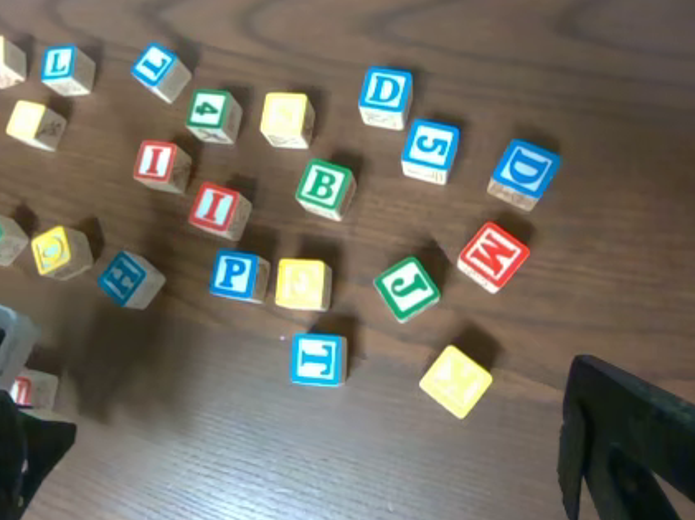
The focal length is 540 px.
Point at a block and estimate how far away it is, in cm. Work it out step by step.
Location: (494, 256)
Edges: (474, 279), (510, 234)
Size in pixels = √((510 − 474)² + (279 − 234)²) = 58 px
Real size ≈ 3.4 cm
Depth = focal length × real size / size in pixels = 540 × 3.4 / 58 = 31.7 cm
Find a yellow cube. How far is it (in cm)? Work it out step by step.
Location: (456, 380)
Edges: (439, 403), (472, 360)
Size in pixels = √((472 − 439)² + (403 − 360)²) = 54 px
Real size ≈ 3.1 cm
Depth = focal length × real size / size in pixels = 540 × 3.1 / 54 = 31.0 cm
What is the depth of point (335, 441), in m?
0.345
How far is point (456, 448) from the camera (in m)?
0.324
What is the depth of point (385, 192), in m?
0.374
